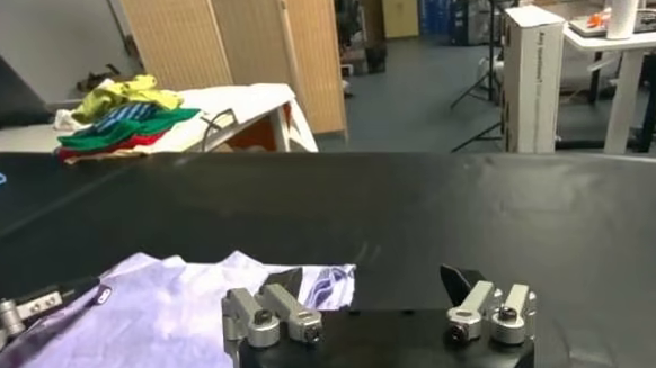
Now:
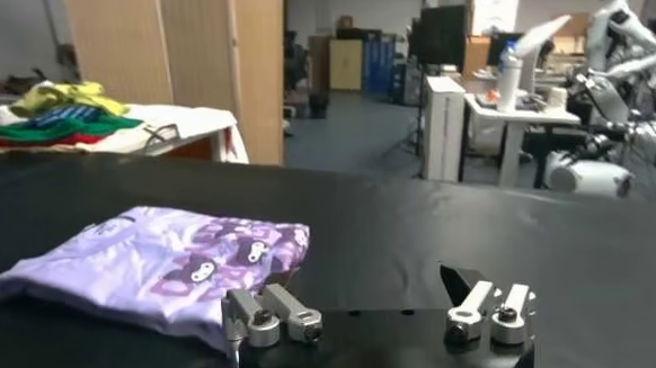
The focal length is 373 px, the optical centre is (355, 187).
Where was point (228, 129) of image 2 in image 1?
[287, 104]
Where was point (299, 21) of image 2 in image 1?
out of view
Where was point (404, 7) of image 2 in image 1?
out of view
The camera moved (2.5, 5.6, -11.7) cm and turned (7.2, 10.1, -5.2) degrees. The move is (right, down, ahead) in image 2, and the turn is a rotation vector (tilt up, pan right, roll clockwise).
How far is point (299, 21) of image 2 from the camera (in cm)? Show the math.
Same point in image 1: out of view, so can't triangulate
Depth by eye ≈ 624.5 cm
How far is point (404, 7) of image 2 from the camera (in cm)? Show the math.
Same point in image 1: out of view, so can't triangulate
Depth by eye ≈ 602.0 cm
